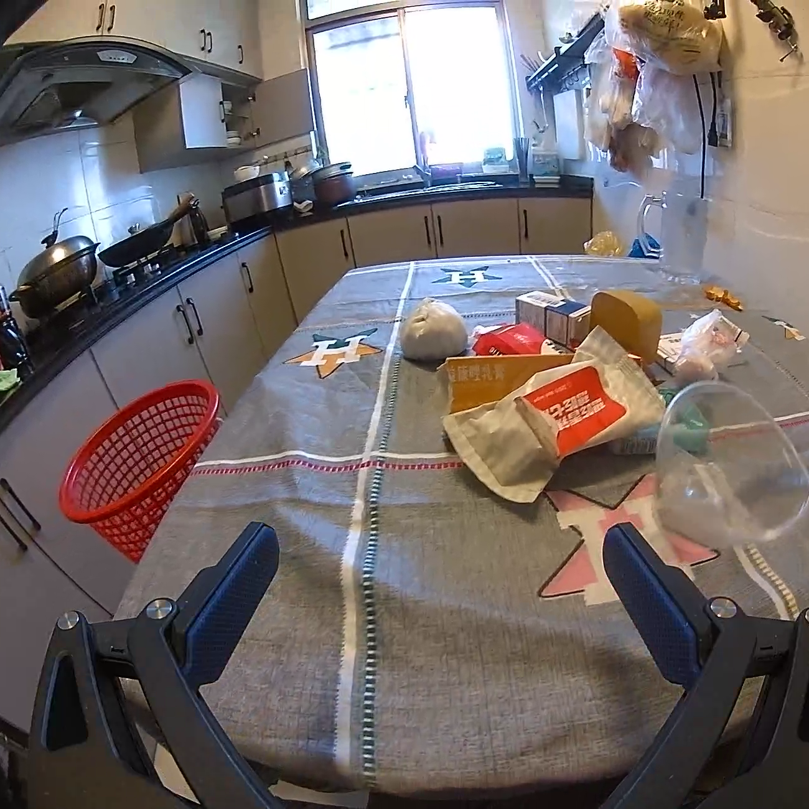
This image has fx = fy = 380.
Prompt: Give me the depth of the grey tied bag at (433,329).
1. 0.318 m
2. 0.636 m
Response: 1

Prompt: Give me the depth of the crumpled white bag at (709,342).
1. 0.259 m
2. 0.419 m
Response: 1

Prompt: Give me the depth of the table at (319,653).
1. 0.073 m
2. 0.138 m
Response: 2

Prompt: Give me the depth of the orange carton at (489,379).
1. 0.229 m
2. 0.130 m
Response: 1

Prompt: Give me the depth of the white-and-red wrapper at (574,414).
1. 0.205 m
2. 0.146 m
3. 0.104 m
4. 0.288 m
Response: 1

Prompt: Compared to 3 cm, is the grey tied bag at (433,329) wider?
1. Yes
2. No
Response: 1

